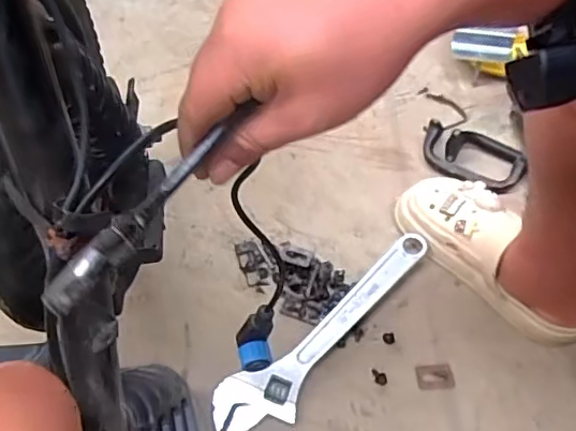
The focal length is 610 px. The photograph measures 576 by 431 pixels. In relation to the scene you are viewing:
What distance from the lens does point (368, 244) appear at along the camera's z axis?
84.4 cm

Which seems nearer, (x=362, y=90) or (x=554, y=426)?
(x=362, y=90)

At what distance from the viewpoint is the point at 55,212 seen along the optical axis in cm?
28.5

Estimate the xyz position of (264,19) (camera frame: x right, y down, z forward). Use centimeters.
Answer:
(-1.1, -8.8, 27.6)

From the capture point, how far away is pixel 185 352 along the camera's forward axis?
29.70 inches

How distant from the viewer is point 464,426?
2.380 feet

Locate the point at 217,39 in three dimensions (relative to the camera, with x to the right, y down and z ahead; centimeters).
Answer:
(-3.3, -8.2, 28.2)

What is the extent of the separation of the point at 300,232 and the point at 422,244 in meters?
0.16

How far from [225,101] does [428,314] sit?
582 millimetres

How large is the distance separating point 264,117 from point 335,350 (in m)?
0.52

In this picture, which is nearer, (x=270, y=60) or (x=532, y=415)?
(x=270, y=60)

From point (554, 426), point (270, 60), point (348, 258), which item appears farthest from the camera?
point (348, 258)

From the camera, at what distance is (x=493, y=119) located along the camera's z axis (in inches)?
38.50

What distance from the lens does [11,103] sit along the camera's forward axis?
0.26m

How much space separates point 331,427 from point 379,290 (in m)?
0.18

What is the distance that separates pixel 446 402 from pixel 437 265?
0.593 ft

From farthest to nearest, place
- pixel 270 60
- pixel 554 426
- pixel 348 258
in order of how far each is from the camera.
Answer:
pixel 348 258 → pixel 554 426 → pixel 270 60

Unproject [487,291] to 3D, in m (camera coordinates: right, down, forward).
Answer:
(0.249, 0.096, 0.803)

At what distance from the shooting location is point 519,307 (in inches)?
30.36

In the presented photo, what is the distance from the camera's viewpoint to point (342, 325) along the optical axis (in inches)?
30.29

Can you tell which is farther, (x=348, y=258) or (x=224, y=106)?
(x=348, y=258)

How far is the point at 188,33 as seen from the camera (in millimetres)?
1105

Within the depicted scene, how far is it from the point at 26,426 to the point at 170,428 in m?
0.35
